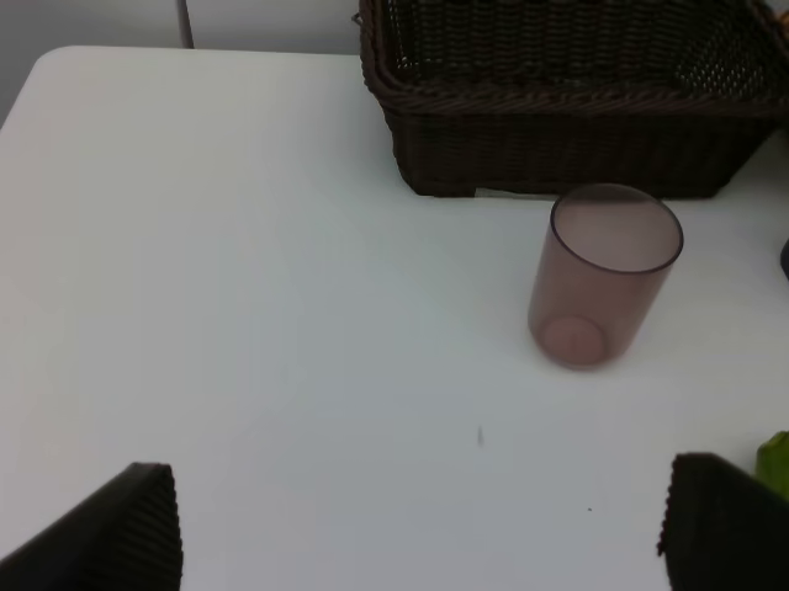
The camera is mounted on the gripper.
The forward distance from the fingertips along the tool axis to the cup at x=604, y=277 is 25 cm.
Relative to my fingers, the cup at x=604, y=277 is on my right.
